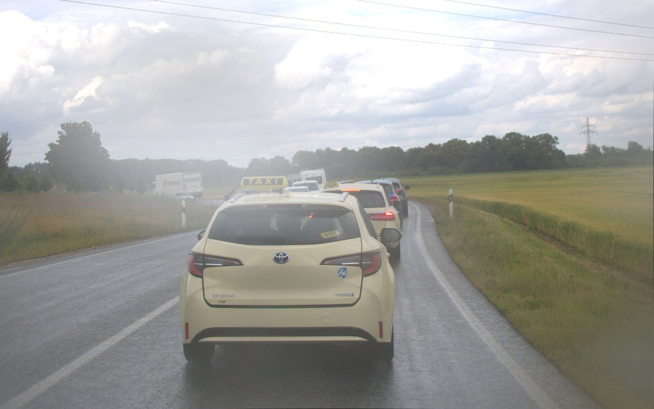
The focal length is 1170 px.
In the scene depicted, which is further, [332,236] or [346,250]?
[332,236]

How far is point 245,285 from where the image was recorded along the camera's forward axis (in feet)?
28.8

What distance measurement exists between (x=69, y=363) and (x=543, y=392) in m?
4.14

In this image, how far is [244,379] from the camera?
920 centimetres

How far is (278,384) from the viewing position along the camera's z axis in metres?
8.90

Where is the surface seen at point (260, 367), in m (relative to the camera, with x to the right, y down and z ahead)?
(-0.51, 1.31, 9.23)

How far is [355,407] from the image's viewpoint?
816 centimetres

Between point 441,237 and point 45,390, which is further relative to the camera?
point 441,237

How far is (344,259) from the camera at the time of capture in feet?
28.9

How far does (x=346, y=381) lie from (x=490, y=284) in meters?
8.60

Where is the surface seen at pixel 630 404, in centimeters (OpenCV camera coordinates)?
(209, 139, 800)

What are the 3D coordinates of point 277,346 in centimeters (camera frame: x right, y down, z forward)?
(-35, 109, 876)

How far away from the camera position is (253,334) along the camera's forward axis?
8.69 metres

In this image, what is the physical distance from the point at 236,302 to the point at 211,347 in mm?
379

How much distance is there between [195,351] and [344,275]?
1.27m

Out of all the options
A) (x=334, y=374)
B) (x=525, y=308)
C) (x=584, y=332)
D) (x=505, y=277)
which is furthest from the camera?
(x=505, y=277)

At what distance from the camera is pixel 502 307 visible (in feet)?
47.0

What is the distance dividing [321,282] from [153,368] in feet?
6.06

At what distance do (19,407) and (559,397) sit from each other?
3.84 metres

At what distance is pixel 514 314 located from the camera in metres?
13.3

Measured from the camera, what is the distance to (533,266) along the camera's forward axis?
66.0 ft

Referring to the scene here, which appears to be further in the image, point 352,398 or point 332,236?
point 332,236

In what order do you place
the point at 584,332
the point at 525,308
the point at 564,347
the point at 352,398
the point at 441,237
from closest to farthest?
the point at 352,398, the point at 564,347, the point at 584,332, the point at 525,308, the point at 441,237
